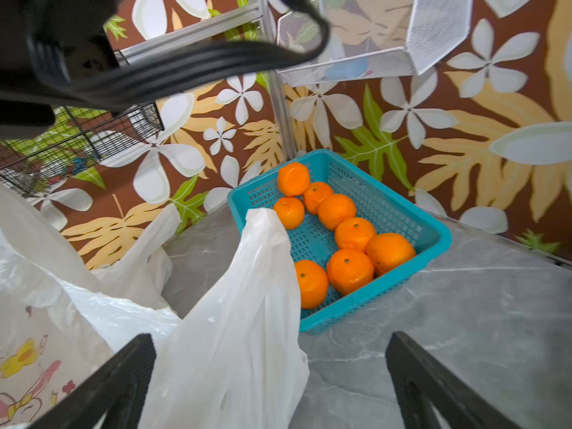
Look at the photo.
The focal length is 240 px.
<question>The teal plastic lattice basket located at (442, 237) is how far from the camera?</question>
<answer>About 13.3 inches.</answer>
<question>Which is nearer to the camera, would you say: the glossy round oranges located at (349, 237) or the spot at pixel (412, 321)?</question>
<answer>The spot at pixel (412, 321).</answer>
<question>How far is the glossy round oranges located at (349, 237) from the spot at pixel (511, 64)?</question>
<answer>About 12.3 inches.</answer>
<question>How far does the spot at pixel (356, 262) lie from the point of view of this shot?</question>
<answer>About 15.4 inches.</answer>
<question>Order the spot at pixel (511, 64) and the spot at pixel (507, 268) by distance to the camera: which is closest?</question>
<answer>The spot at pixel (511, 64).</answer>
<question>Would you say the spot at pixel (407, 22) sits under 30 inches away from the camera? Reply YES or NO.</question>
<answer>YES.</answer>
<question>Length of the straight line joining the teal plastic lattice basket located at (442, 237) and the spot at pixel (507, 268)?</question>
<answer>About 6.2 inches.</answer>
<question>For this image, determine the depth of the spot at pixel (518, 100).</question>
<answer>About 14.2 inches.</answer>
